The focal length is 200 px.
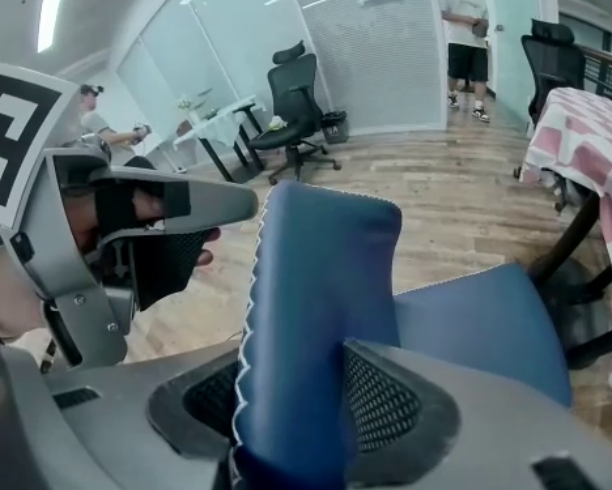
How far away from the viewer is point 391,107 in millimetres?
1601

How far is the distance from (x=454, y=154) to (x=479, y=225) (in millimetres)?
777

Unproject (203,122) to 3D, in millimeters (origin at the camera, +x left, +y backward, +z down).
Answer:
(1016, -1631, -1221)

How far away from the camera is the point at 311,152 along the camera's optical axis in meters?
1.816

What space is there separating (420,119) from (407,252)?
5.030 ft

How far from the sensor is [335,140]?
6.382ft

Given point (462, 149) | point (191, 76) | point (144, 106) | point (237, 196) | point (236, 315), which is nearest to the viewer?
point (237, 196)

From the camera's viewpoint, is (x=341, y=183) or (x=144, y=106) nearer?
(x=341, y=183)

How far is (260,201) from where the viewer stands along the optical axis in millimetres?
1720

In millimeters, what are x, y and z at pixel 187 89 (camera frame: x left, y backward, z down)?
(1587, -1989, -2098)

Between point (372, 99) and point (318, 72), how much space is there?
587 mm

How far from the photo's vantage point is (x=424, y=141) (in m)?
1.510

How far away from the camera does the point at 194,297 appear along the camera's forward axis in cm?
126.8

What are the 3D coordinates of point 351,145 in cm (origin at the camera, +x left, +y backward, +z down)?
(-46.1, -185.1, -100.7)

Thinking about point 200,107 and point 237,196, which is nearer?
point 237,196

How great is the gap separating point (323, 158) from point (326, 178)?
0.692ft

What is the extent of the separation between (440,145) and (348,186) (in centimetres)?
93.0

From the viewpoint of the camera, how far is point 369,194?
1.317 m

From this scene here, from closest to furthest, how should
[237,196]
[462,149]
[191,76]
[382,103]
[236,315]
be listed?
[237,196]
[236,315]
[462,149]
[382,103]
[191,76]

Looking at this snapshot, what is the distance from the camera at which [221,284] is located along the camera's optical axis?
126.4 centimetres

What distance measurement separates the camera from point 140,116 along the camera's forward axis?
252.0 centimetres

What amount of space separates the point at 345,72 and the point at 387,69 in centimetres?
38.5

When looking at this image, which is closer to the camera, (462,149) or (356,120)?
(462,149)
